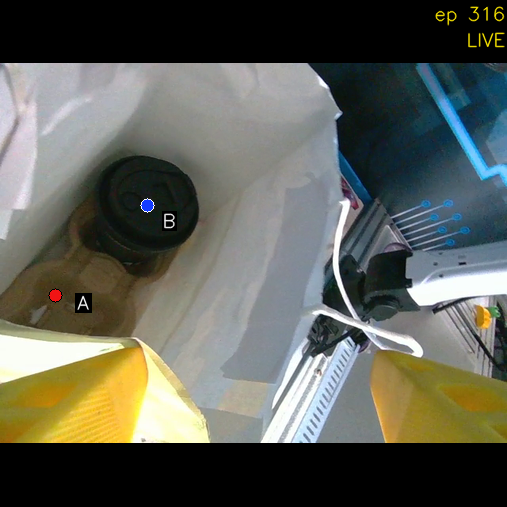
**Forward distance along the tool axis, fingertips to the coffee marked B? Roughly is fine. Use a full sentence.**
For the fingertips to be even with the coffee marked B, the arm must advance 7 inches.

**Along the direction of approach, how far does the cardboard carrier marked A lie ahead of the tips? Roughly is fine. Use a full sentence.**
Along the gripper's pointing direction, the cardboard carrier marked A lies ahead of the fingertips by 6 inches.

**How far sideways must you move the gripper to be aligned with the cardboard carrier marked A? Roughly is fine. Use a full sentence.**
The left-right offset of the cardboard carrier marked A with respect to the end effector is 7 inches left.

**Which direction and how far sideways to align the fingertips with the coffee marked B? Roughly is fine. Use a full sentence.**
In the left-right direction, the coffee marked B is displaced from the claw by 4 inches left.

